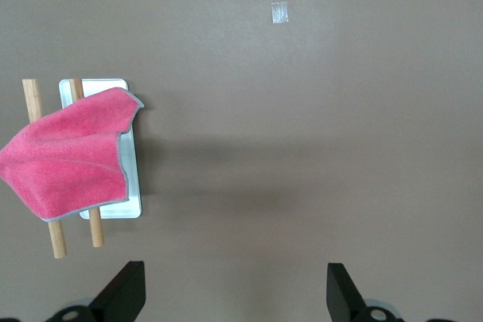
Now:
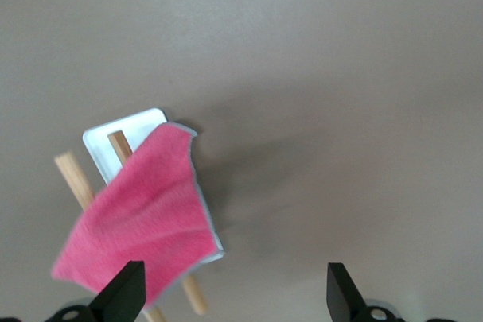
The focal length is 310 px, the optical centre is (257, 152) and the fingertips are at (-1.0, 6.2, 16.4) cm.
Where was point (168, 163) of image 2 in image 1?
[110, 117]
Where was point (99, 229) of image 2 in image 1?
[34, 139]
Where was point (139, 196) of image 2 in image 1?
[76, 130]
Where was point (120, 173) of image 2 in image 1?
[67, 107]
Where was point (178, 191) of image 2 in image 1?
[104, 134]
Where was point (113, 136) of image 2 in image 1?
[73, 79]
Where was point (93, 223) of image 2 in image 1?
[32, 133]
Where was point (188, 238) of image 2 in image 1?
[104, 177]
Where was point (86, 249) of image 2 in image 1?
[19, 150]
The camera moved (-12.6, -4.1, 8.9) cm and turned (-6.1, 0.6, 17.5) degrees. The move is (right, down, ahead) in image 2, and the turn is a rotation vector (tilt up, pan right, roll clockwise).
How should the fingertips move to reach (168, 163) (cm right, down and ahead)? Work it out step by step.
Match in image 1: (110, 117)
Lens distortion: small
Corrected for the turn = (110, 117) rotated by (6.1, -0.6, -17.5) degrees = (96, 131)
Shift in x = 96 - 168 = -72 px
Pixels from centre = 96 - 257 = -161 px
Depth = (focal length · move right - pixels from centre · move ahead) / shift = (310 · (-12.6) - (-161) · 8.9) / (-72) = (-3906 - (-1432.9)) / (-72) = -2473.1 / (-72) = 34.3 cm
Right of the camera = (x - centre x) · depth / focal length = (168 - 257) · 34.3 / 310 = -9.8 cm
Down from the camera = (y - centre y) · depth / focal length = (163 - 152) · 34.3 / 310 = 1.2 cm
From the fingertips = (right, down, depth) - fingertips = (-9.8, 1.2, 34.3) - (-1.0, 6.2, 16.4) = (-8.8, -5.0, 17.9) cm
Would the fingertips close on that exact spot? no
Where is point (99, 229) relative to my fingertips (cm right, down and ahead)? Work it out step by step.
Match in image 1: (34, 139)
Lens distortion: small
Corrected for the turn = (34, 139) rotated by (6.1, -0.6, -17.5) degrees = (31, 175)
Shift in x = 31 - 99 = -68 px
Pixels from centre = 31 - 257 = -226 px
Depth = (focal length · move right - pixels from centre · move ahead) / shift = (310 · (-12.6) - (-226) · 8.9) / (-68) = (-3906 - (-2011.4)) / (-68) = -1894.6 / (-68) = 27.9 cm
Right of the camera ≈ -14.4 cm
Down from the camera ≈ 7.1 cm
From the fingertips = (right, down, depth) - fingertips = (-14.4, 7.1, 27.9) - (-1.0, 6.2, 16.4) = (-13.4, 0.9, 11.5) cm
Would the fingertips close on that exact spot? no
